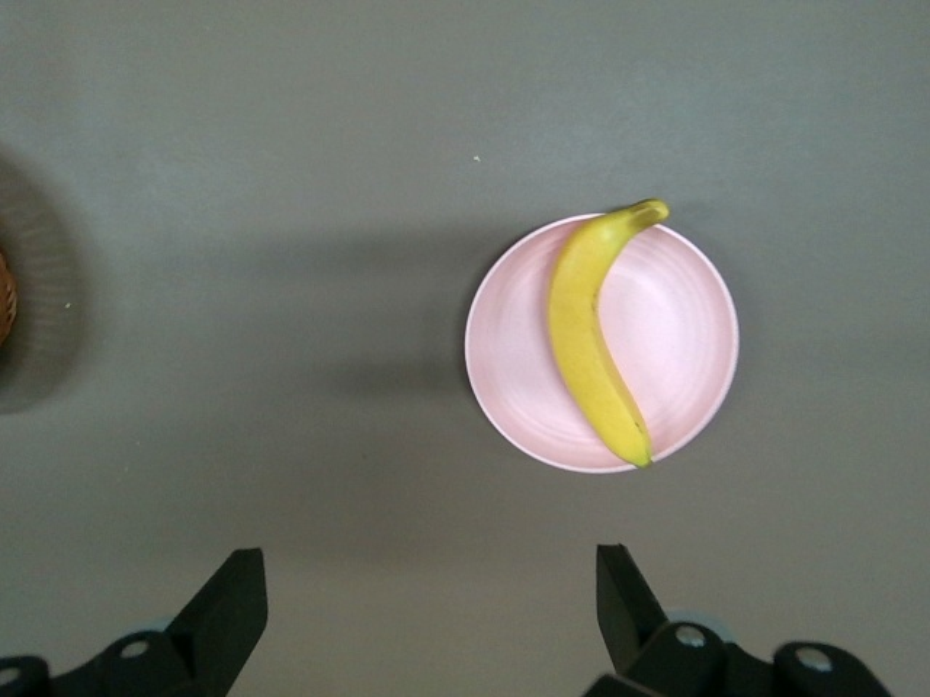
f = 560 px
To be in line with the pink plate at pixel (670, 327), the fingertips should slide 16.3 centimeters right.
Seen from the wrist camera, the banana at pixel (592, 378) is offset from the fingertips by 10.3 centimeters right.
Along the gripper's pointing direction, the banana at pixel (592, 378) lies ahead of the fingertips by 24.9 centimeters.
From the lens, the pink plate at pixel (670, 327) is about 41.7 centimeters away.
